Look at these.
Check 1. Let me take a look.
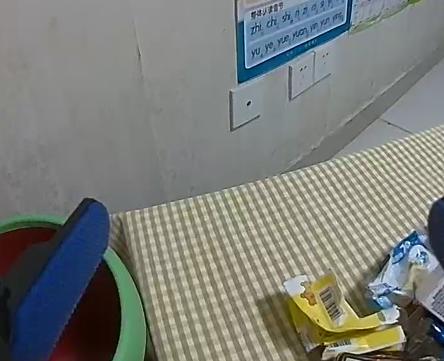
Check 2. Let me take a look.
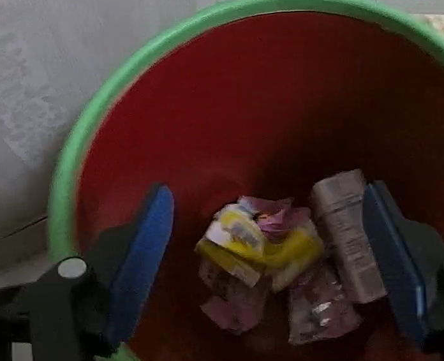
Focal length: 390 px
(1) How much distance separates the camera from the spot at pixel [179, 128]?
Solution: Roughly 271 millimeters
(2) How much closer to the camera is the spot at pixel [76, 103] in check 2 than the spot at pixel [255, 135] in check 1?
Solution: 434 millimeters
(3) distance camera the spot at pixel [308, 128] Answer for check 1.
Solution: Roughly 1002 millimeters
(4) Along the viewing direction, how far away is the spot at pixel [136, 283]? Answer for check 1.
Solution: Roughly 367 millimeters
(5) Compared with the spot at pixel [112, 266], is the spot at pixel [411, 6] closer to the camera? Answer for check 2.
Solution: Nope
